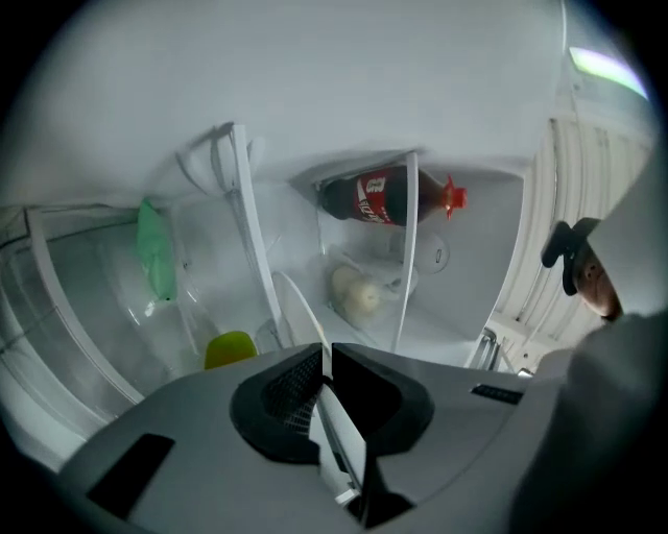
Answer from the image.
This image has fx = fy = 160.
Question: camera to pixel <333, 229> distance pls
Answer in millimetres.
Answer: 452 millimetres

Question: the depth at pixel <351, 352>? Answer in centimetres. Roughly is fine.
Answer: 9 centimetres

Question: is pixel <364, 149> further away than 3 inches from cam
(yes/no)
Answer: yes

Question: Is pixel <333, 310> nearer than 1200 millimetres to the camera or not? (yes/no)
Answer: yes

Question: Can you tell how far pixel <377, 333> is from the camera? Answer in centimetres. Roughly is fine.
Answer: 40 centimetres

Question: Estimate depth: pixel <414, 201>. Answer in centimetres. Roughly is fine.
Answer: 18 centimetres

